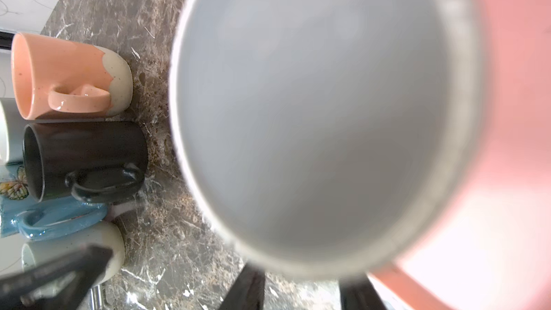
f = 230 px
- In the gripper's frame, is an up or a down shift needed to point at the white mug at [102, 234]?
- For pointing at the white mug at [102, 234], the required vertical shift in the gripper's frame is down.
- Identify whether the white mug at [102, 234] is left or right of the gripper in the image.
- To line up with the white mug at [102, 234], the gripper must shift left.
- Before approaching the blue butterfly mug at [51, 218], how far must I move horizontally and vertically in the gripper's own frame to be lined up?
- Aligning the claw with the blue butterfly mug at [51, 218] in gripper coordinates takes 309mm to the left and 130mm down.
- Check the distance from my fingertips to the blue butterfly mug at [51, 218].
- Straight-line range from the fingertips to the blue butterfly mug at [51, 218]: 369mm.
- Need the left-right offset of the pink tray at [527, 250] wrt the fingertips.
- The left/right gap between the gripper fingers and the pink tray at [527, 250] measures 114mm to the right.
